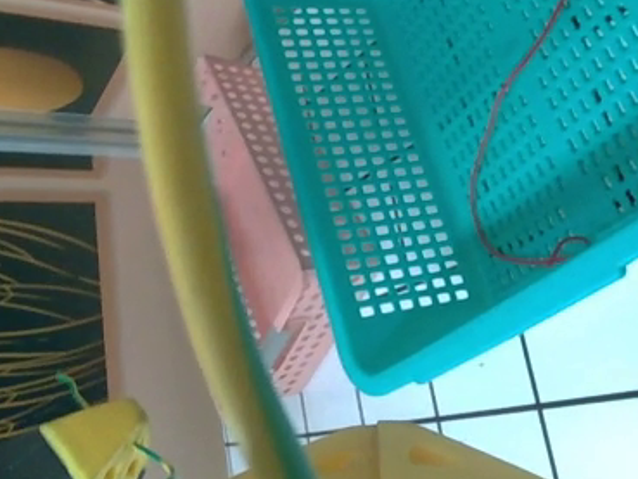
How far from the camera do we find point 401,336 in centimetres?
41.6

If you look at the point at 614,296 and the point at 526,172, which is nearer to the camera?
the point at 614,296

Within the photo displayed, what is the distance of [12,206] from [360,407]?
0.541 m

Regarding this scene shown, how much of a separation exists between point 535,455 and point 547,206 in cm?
15.5

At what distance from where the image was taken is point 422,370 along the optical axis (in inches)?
13.74

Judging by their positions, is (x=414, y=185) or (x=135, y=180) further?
(x=135, y=180)

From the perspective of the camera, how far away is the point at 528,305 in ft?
0.943

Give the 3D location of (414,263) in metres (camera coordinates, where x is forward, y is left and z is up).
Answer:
(0.445, -0.063, -0.016)

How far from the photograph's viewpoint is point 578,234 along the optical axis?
38.4cm

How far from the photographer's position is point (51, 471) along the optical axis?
11.88 inches

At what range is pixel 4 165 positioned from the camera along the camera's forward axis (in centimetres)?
88.5

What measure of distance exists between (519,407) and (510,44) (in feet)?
0.758

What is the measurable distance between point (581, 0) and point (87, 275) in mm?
710

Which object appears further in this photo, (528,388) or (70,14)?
(70,14)

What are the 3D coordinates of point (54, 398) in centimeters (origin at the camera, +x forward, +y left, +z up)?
(83.9, 31.3, -18.8)

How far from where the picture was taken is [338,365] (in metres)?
0.615

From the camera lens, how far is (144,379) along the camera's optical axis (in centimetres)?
88.9

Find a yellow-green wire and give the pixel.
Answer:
(185, 185)
